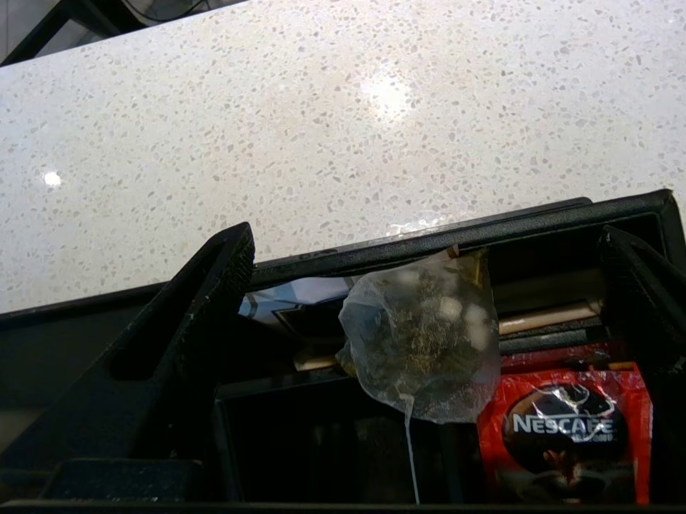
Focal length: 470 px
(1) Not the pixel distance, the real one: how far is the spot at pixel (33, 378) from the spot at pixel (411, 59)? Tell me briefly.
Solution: That's roughly 28.9 cm.
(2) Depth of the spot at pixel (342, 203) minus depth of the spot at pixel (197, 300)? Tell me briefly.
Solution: Around 17.8 cm deeper.
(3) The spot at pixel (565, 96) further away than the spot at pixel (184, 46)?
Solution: No.
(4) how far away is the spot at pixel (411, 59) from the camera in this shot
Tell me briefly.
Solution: Close to 28.3 cm.
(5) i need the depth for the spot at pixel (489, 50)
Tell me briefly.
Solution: Estimated at 27.3 cm.
